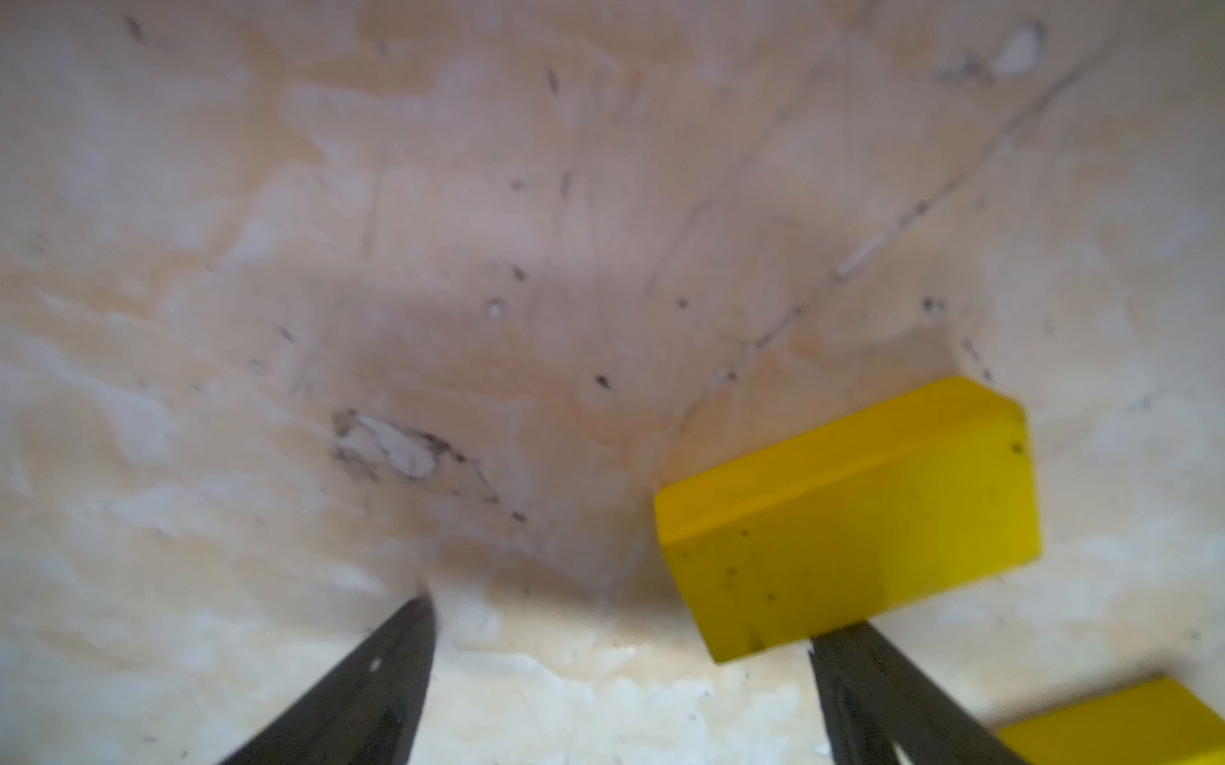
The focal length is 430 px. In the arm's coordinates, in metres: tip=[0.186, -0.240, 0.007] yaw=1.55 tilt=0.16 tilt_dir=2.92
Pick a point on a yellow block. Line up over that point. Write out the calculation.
Yellow block: pixel (882, 508)
Spot straight below the gripper: (619, 616)
Error right in the picture: about 0.042 m
Error up in the picture: about 0.036 m
Picture right, in the arm's axes = (cos(yaw), sin(yaw)) = (cos(1.55), sin(1.55)) = (0.021, 1.000)
Picture up, in the arm's axes = (-sin(yaw), cos(yaw)) = (-1.000, 0.021)
Move = error right * picture right + error up * picture up = 0.042 * (0.021, 1.000) + 0.036 * (-1.000, 0.021) = (-0.035, 0.043) m
New position = tip + move = (0.186, -0.240) + (-0.035, 0.043) = (0.151, -0.197) m
Distance to move = sqrt((-0.035)^2 + 0.043^2) = 0.055 m
Lined up to begin with (within 0.02 m)? 0.055 >= 0.02, so no
